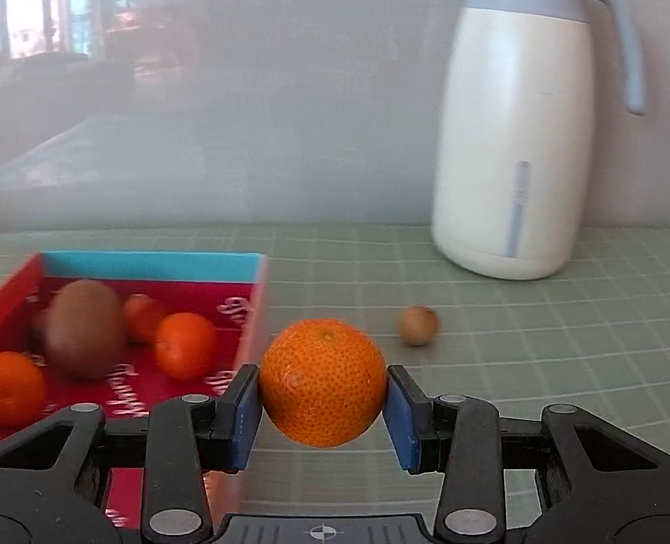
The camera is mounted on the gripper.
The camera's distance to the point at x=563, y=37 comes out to 0.307 meters.
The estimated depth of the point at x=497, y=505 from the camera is 0.066 meters.
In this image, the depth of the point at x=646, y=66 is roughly 0.418 meters.
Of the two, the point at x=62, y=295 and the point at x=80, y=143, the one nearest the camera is the point at x=62, y=295.
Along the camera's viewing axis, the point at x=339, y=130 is 0.466 meters out.
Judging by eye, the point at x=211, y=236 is 0.460 meters from the camera.
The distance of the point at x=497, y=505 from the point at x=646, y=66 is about 0.524 meters.
